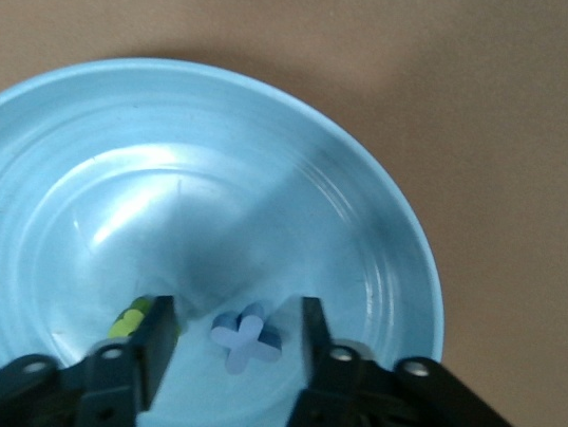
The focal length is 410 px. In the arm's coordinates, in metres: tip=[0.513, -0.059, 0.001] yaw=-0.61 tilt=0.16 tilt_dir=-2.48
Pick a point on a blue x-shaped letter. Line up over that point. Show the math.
Blue x-shaped letter: at (249, 339)
Going straight down, the gripper lands at: (236, 332)
Gap right in the picture ~ 0.006 m
Gap up in the picture ~ -0.002 m
Picture right, in the arm's axes = (cos(yaw), sin(yaw)) = (cos(-0.61), sin(-0.61)) = (0.820, -0.573)
Picture up, in the arm's axes = (-sin(yaw), cos(yaw)) = (0.573, 0.820)
Move = gap right * picture right + gap up * picture up = 0.006 * (0.820, -0.573) + (-0.002) * (0.573, 0.820) = (0.004, -0.005) m
New position = tip + move = (0.513, -0.059) + (0.004, -0.005) = (0.517, -0.064) m
Distance to move = sqrt(0.004**2 + (-0.005)**2) = 0.006 m
Lined up before moving (within 0.02 m)? 0.006 < 0.02, so yes
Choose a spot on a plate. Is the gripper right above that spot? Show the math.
Plate: at (185, 164)
Going straight down, the gripper lands at: (236, 332)
Gap right in the picture ~ -0.016 m
Gap up in the picture ~ 0.069 m
Picture right, in the arm's axes = (cos(yaw), sin(yaw)) = (cos(-0.61), sin(-0.61)) = (0.820, -0.573)
Picture up, in the arm's axes = (-sin(yaw), cos(yaw)) = (0.573, 0.820)
Move = gap right * picture right + gap up * picture up = -0.016 * (0.820, -0.573) + 0.069 * (0.573, 0.820) = (0.026, 0.066) m
New position = tip + move = (0.513, -0.059) + (0.026, 0.066) = (0.539, 0.007) m
Distance to move = sqrt(0.026**2 + 0.066**2) = 0.071 m
Lined up (within 0.02 m)? 0.071 >= 0.02, so no
